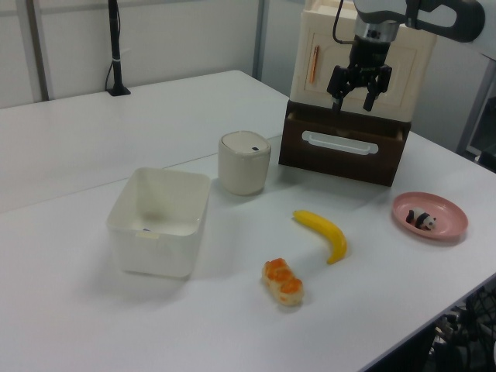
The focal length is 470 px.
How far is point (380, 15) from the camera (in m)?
0.799
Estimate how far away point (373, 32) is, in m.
0.933
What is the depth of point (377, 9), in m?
0.796
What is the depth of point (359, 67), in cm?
99.6
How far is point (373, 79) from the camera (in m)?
1.024
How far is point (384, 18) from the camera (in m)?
0.799
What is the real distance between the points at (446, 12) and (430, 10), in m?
0.026
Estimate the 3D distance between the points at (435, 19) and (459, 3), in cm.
4.1
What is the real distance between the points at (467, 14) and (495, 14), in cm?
3.6
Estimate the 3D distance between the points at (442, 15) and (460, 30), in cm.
3.7
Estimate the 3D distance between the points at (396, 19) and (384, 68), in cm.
27.4
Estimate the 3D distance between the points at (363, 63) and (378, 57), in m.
0.032
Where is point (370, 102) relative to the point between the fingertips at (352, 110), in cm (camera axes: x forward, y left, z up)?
0.6, -4.2, 1.9
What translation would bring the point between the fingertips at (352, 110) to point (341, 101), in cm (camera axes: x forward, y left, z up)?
-4.5, 3.4, 1.1
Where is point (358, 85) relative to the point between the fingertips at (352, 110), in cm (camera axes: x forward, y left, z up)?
-4.9, -0.3, 4.6
